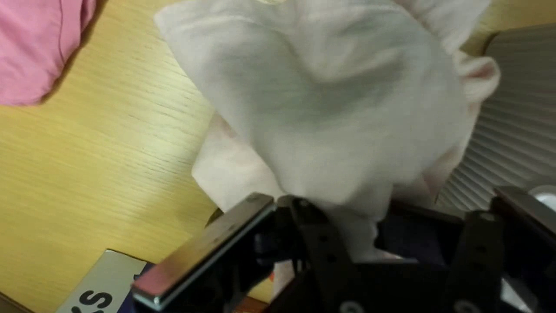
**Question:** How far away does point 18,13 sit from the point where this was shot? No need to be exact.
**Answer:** 0.23 m

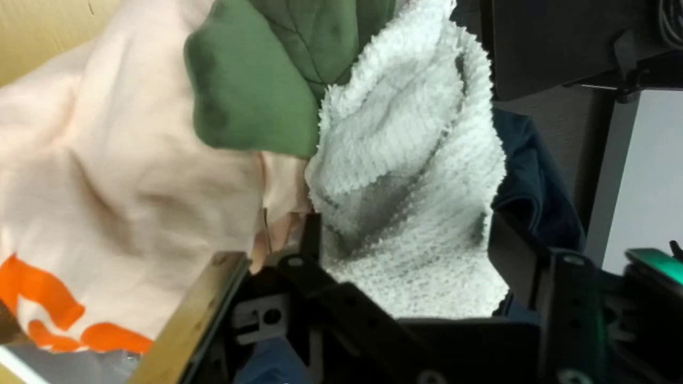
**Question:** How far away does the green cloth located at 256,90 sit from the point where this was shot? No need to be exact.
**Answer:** 0.15 m

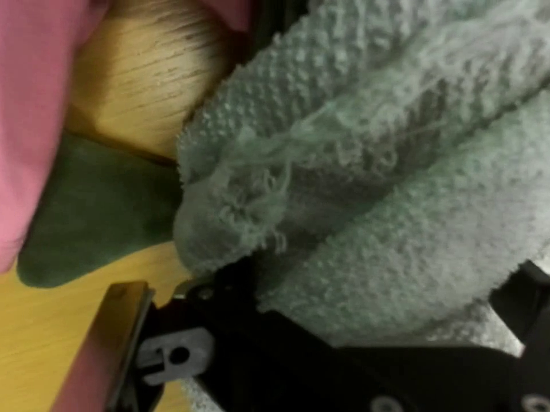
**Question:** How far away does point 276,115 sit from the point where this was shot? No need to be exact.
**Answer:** 0.11 m

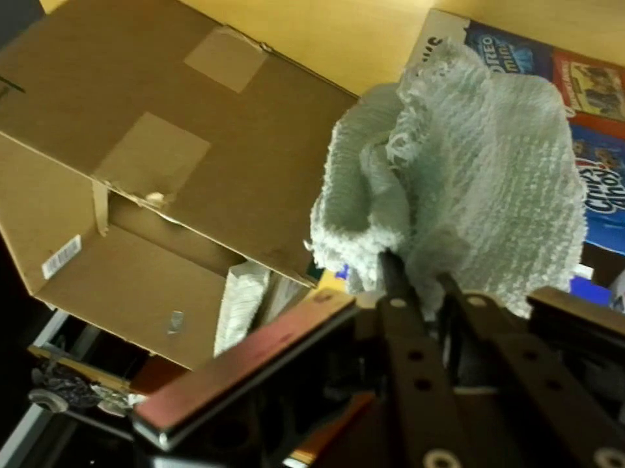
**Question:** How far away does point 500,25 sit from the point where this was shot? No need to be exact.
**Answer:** 0.45 m

